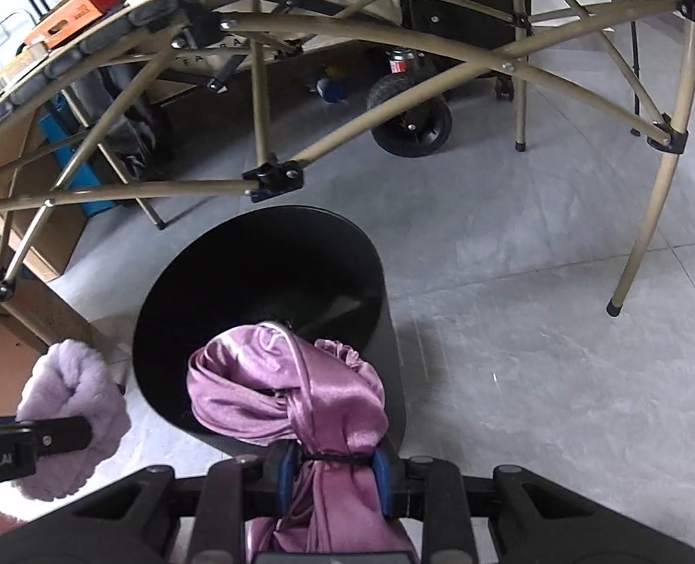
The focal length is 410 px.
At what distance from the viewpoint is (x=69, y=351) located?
19.7 centimetres

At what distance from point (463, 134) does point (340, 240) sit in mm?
644

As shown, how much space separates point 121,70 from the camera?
0.640m

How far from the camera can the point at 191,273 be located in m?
0.378

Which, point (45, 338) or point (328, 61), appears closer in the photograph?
point (45, 338)

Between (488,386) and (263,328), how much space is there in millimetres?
440

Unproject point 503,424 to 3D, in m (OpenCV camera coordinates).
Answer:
(0.201, 0.175, 0.468)

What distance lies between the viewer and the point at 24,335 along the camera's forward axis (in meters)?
0.478

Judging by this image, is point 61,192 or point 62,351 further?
point 61,192

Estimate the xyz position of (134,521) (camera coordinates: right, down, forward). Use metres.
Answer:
(-0.038, 0.041, 0.056)

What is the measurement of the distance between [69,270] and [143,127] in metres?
0.460

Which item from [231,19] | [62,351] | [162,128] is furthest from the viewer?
[162,128]

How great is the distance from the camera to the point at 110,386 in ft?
0.670

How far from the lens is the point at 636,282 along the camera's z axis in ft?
1.792

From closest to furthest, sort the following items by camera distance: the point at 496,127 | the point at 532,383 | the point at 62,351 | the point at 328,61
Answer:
the point at 62,351 < the point at 532,383 < the point at 496,127 < the point at 328,61

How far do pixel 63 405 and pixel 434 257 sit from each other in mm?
575

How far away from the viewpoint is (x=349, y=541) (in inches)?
3.33

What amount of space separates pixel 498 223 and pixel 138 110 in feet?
2.417

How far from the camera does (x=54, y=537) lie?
4.5cm

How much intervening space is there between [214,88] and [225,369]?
761 millimetres

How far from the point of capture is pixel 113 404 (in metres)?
0.202

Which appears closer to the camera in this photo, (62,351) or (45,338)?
(62,351)

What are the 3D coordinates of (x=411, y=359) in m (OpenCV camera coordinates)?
(0.089, 0.106, 0.553)
